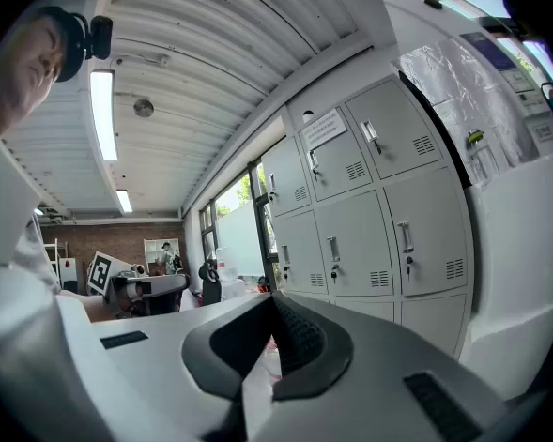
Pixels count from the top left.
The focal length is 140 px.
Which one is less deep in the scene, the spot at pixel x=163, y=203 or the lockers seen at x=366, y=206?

the lockers seen at x=366, y=206

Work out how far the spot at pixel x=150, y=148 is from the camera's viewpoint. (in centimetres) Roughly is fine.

about 157 centimetres

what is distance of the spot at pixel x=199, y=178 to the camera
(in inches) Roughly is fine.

about 112 inches

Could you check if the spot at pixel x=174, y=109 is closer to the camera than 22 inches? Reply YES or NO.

NO

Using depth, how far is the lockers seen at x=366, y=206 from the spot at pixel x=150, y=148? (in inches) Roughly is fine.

about 106 inches

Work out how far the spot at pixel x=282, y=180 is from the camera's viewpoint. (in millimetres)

about 815 millimetres

